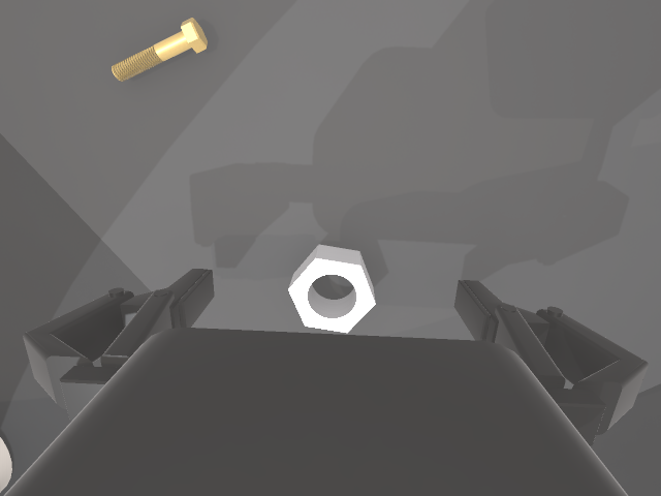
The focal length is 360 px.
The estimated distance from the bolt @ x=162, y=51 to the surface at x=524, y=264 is 6.6 in.
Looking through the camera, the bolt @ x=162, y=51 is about 5.1 in away.
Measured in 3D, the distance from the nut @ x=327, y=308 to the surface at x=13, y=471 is 9.0 in.
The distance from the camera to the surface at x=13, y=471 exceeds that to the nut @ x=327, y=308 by 2.3 in.
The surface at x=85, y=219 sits 6.3 in from the camera.
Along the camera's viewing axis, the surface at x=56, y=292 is 6.9 in out.
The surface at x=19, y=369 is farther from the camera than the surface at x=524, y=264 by 1.3 in.
